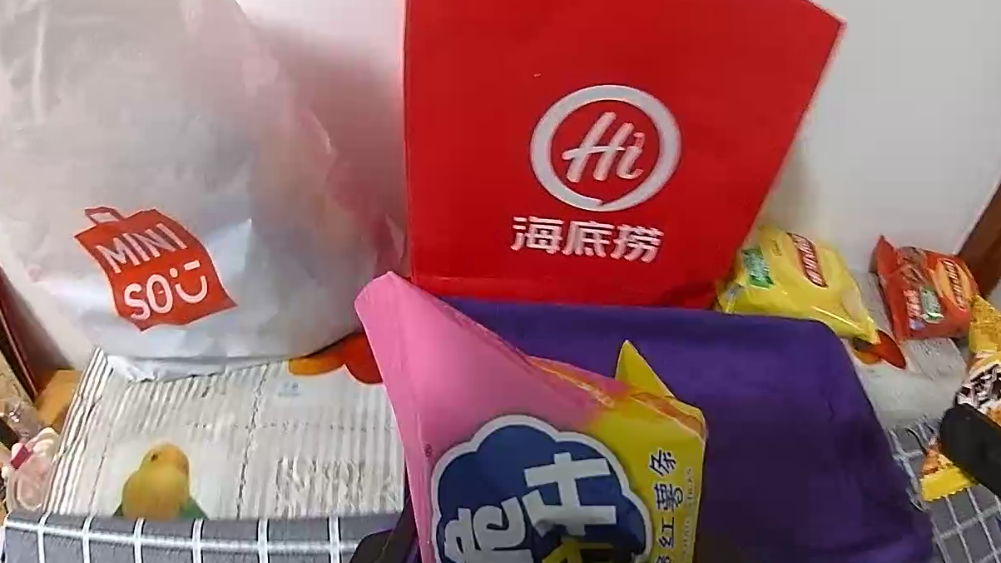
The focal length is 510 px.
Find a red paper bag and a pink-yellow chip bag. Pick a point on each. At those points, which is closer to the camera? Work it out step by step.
Red paper bag: at (604, 102), depth: about 24.6 cm
Pink-yellow chip bag: at (553, 481), depth: about 7.4 cm
Compare the depths: 7.4 < 24.6
Answer: pink-yellow chip bag
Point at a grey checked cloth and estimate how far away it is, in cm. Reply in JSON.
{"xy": [244, 560], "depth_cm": 23.2}
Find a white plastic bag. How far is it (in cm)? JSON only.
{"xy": [161, 177], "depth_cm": 18.0}
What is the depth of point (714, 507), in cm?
30.2
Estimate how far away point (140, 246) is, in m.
0.216
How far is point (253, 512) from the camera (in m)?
0.260
